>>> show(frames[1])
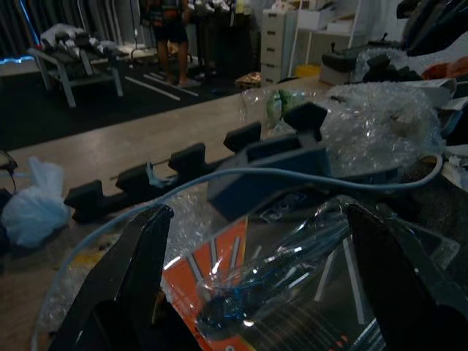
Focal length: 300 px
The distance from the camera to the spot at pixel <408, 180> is 0.242 metres.
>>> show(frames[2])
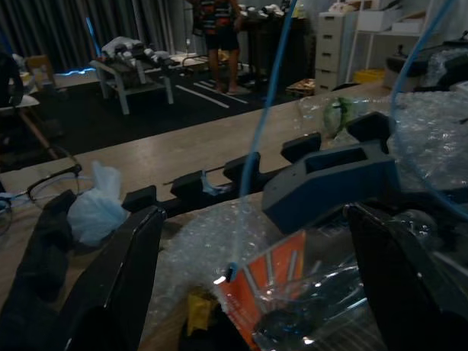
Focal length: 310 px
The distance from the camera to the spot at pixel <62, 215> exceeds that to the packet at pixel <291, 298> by 0.137 metres.
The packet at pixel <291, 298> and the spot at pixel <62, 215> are 0.242 metres apart.
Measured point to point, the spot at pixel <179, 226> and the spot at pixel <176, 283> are 0.116 metres apart.
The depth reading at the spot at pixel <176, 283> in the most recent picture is 0.206 metres.
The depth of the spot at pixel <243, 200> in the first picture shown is 0.241 metres.
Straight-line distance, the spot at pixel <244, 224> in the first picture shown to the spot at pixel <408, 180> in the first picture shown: 0.141 metres.
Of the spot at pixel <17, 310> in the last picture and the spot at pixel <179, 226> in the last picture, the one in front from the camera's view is the spot at pixel <17, 310> in the last picture.
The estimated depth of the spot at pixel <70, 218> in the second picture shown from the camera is 0.293 metres.
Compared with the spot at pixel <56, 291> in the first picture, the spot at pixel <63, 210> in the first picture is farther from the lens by 0.067 metres.
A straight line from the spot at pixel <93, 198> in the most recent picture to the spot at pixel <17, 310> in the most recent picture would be 0.117 metres long.
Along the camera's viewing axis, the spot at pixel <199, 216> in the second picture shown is 0.264 metres out.
